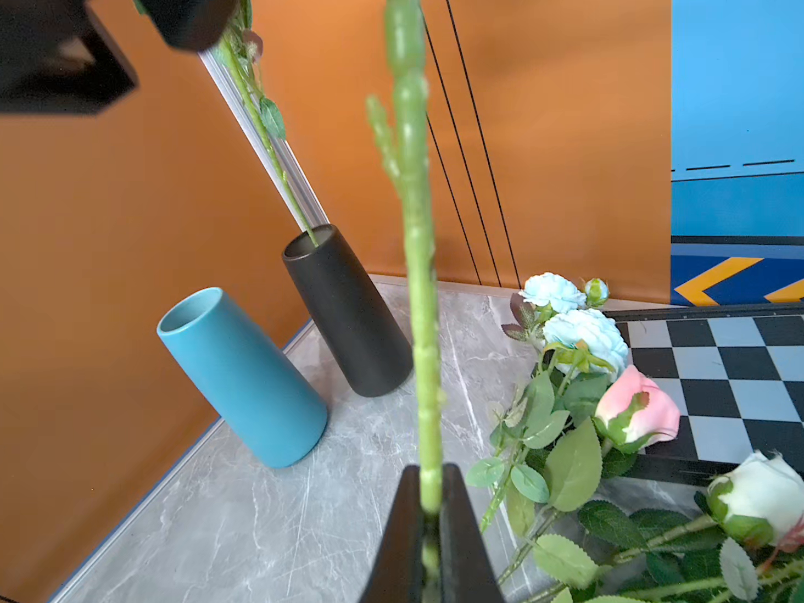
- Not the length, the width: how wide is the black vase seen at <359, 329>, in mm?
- Approx. 80 mm
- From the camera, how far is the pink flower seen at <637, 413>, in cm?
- Approx. 28 cm
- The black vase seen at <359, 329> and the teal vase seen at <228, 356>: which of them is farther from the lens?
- The black vase
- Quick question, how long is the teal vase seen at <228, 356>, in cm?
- Approx. 22 cm
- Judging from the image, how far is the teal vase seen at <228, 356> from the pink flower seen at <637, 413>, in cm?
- Approx. 38 cm
